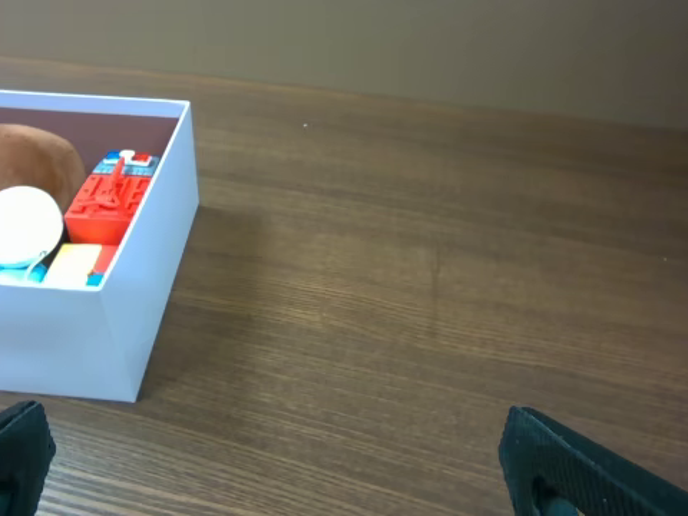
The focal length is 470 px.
Tool tip moves 22 centimeters along its heading. Still short of the container at (9, 337) afterwards?
Options: No | Yes
Answer:
No
In the wrist camera image, what side-to-side and up-down translation aligns the tool tip with the plush at (9, 165)?
Options: right: 16.5 centimeters, up: 0.4 centimeters | left: 16.5 centimeters, up: 0.4 centimeters
Answer:
left: 16.5 centimeters, up: 0.4 centimeters
Tell me how much farther the gripper must advance to line up with the plush at (9, 165).
Options: 117.2 centimeters | 37.2 centimeters | 66.0 centimeters | 20.9 centimeters
Answer:
20.9 centimeters
How far do I shift left or right to line up with the container at (9, 337)?
Options: right: 12.8 centimeters | left: 12.8 centimeters
Answer:
left: 12.8 centimeters
